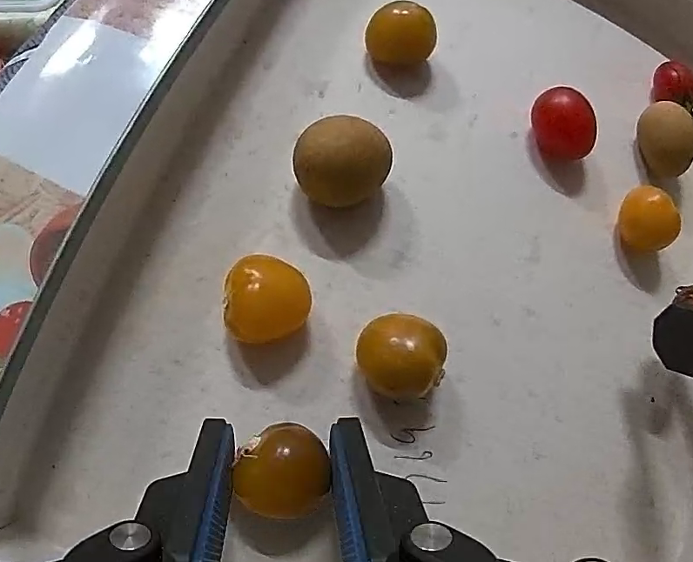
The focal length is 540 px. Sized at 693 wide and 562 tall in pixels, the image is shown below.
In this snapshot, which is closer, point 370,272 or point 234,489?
point 234,489

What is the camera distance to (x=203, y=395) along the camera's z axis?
132 millimetres

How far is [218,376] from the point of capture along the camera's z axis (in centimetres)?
13.4

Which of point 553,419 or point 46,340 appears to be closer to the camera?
point 46,340

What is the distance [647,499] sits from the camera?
5.73 inches

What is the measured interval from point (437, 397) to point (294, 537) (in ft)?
0.173

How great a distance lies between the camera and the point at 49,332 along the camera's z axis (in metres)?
0.109

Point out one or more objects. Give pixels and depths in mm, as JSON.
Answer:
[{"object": "yellow-orange tomato", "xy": [280, 468], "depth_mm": 108}, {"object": "white tray", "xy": [508, 282], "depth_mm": 156}]

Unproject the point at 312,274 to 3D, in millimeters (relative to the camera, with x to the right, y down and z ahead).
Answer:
(-9, -2, 146)

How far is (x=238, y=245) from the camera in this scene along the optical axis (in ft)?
0.478

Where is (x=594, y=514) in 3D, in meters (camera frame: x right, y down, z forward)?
(0.078, 0.070, 0.141)

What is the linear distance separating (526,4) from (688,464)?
0.619ft

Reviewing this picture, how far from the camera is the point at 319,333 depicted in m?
0.142

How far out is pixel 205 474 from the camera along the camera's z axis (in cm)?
8.8

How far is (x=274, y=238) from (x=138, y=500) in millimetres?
80

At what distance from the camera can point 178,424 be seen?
0.424 feet

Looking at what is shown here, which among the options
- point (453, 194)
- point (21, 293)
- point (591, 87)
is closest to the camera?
point (21, 293)

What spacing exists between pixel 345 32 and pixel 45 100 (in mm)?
107
